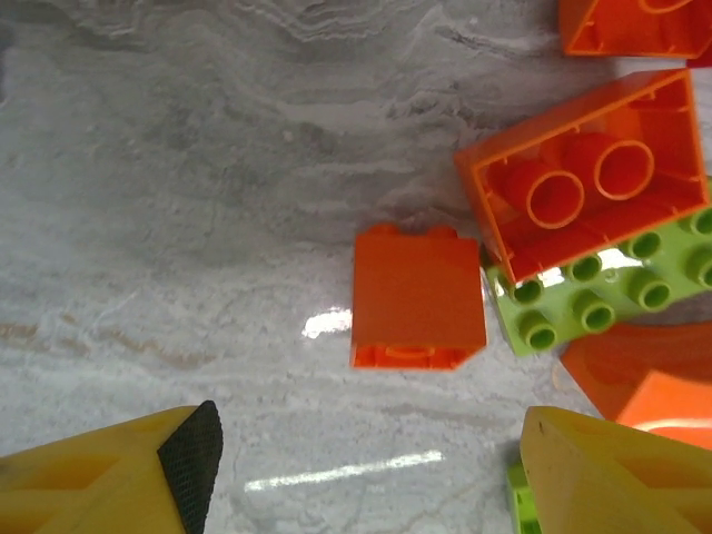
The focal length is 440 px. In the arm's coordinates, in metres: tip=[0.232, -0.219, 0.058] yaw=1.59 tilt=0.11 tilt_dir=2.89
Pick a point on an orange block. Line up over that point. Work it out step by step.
Orange block: at (418, 314)
Spot straight below the gripper: (363, 350)
Gap right in the picture ≈ 0.013 m
Gap up in the picture ≈ 0.018 m
Picture right, in the arm's axes = (cos(yaw), sin(yaw)) = (cos(1.59), sin(1.59)) = (-0.019, 1.000)
Picture up, in the arm's axes = (-sin(yaw), cos(yaw)) = (-1.000, -0.019)
Move = gap right · picture right + gap up · picture up = 0.013 · (-0.019, 1.000) + 0.018 · (-1.000, -0.019) = (-0.018, 0.013) m
New position = tip + move = (0.232, -0.219) + (-0.018, 0.013) = (0.214, -0.206) m
Distance to move = √((-0.018)² + 0.013²) = 0.022 m
Lined up before the move (within 0.02 m)? 0.022 ≥ 0.02, so no
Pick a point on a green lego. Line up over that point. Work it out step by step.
Green lego: at (661, 267)
Spot straight below the gripper: (363, 350)
Gap right in the picture ≈ 0.080 m
Gap up in the picture ≈ 0.024 m
Picture right, in the arm's axes = (cos(yaw), sin(yaw)) = (cos(1.59), sin(1.59)) = (-0.019, 1.000)
Picture up, in the arm's axes = (-sin(yaw), cos(yaw)) = (-1.000, -0.019)
Move = gap right · picture right + gap up · picture up = 0.080 · (-0.019, 1.000) + 0.024 · (-1.000, -0.019) = (-0.026, 0.080) m
New position = tip + move = (0.232, -0.219) + (-0.026, 0.080) = (0.206, -0.139) m
Distance to move = √((-0.026)² + 0.080²) = 0.084 m
Lined up before the move (within 0.02 m)? 0.084 ≥ 0.02, so no
